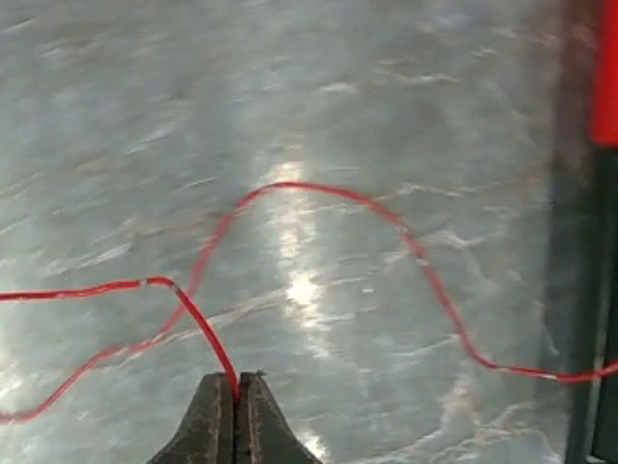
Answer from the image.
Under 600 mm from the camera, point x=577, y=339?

Yes.

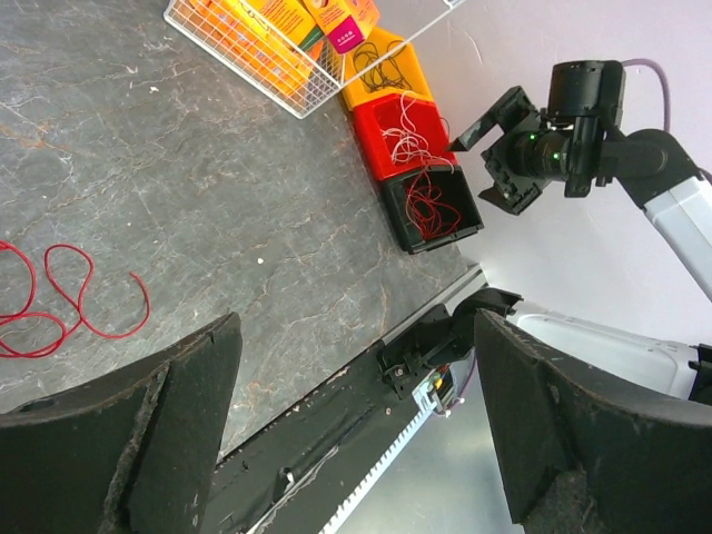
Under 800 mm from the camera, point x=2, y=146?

Yes.

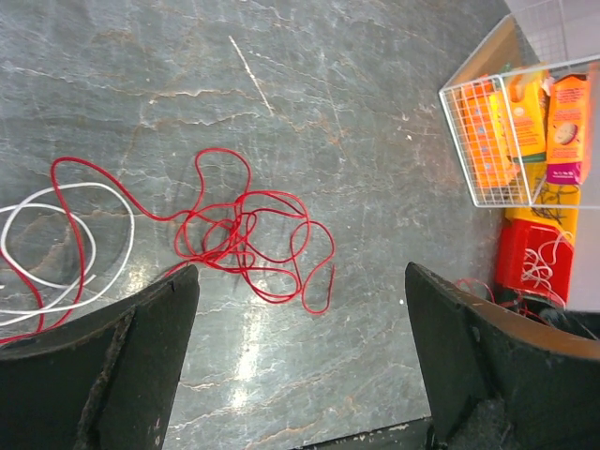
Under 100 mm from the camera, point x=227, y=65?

No.

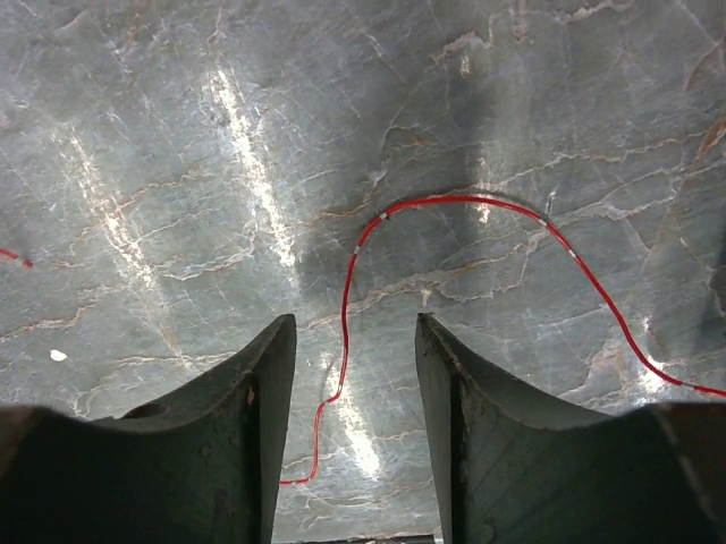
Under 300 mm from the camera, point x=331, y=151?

Yes.

